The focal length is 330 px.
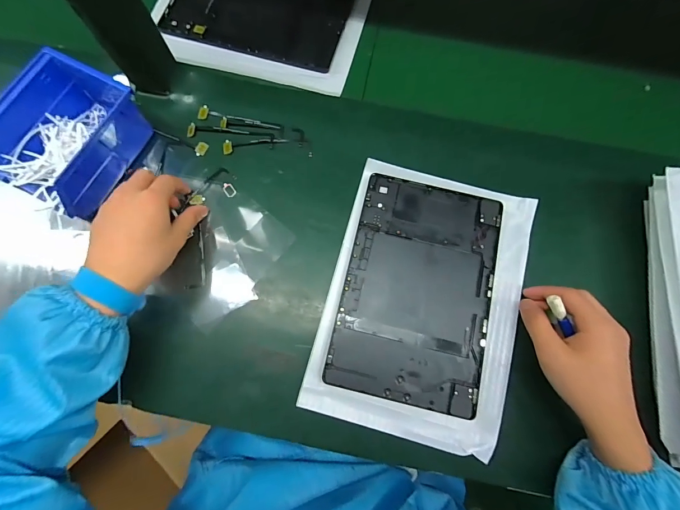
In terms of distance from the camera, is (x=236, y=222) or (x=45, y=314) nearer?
(x=45, y=314)

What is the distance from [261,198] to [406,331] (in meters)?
0.220

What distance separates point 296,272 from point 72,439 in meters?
0.249

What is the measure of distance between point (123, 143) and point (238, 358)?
0.264 m

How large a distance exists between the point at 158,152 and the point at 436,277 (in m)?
0.353

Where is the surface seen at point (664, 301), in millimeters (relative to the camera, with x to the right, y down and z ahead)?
(319, 46, 328)

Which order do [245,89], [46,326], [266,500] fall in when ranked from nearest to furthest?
[46,326] < [266,500] < [245,89]

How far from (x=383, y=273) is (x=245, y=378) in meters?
0.181

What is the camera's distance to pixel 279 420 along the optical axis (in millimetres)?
329

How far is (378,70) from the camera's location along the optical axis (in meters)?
0.443

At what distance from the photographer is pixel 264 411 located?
33.2 cm

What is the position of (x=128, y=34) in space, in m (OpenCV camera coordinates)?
(-0.221, -0.231, 0.351)

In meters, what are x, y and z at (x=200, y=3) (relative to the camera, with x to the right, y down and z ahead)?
(-0.189, -0.341, 0.453)

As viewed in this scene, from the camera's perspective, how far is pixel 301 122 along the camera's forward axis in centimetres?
41.0

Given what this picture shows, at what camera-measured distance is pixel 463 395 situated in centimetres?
33.3

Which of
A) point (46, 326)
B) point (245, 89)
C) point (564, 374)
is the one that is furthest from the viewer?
point (245, 89)

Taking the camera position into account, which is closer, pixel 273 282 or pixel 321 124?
pixel 273 282

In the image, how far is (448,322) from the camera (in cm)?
35.3

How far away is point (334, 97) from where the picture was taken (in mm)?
425

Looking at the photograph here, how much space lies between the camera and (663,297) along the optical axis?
0.330m

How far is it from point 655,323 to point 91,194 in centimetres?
59.0

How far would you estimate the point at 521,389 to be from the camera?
32.5 centimetres
